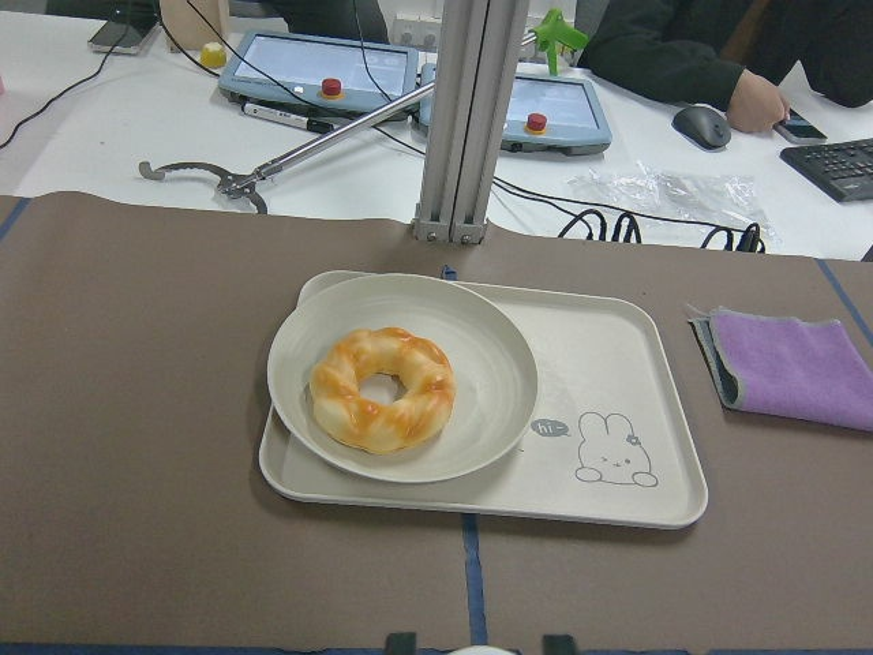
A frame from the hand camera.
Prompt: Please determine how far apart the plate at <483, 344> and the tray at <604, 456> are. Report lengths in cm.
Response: 13

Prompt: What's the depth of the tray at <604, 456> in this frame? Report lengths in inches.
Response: 18

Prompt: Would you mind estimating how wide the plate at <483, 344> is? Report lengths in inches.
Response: 8

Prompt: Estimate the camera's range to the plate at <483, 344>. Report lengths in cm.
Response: 52

